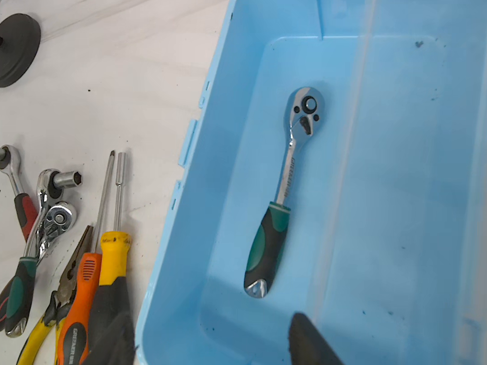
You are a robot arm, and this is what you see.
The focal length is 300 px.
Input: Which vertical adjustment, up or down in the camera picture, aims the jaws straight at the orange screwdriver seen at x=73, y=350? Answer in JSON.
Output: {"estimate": "down"}
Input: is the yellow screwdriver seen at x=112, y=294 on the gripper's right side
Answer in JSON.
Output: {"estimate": false}
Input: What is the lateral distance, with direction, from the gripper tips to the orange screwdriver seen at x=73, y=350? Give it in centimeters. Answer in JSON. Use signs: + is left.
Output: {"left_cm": 10.8}
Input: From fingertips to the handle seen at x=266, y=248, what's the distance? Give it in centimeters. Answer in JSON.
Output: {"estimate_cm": 13.1}
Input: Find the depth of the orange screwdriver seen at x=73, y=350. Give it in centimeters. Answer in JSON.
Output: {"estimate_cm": 24.9}
